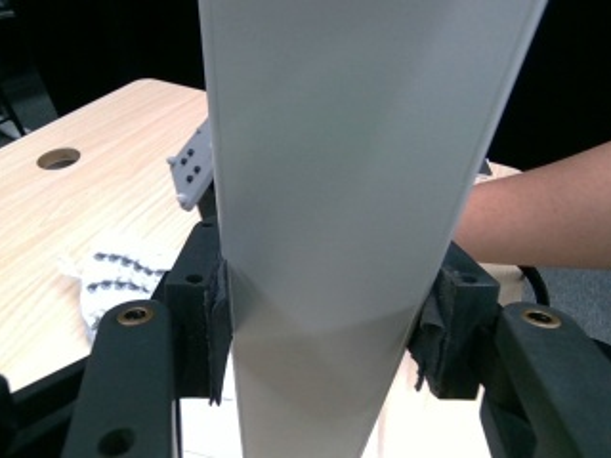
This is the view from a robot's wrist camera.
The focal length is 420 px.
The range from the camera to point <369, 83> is 6 centimetres.
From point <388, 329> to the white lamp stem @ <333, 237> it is 3 centimetres.
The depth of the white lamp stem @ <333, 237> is 8 centimetres.
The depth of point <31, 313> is 31 centimetres.
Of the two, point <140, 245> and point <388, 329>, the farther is point <140, 245>.
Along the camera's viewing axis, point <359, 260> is 8 centimetres out.
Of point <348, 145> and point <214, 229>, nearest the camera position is point <348, 145>.
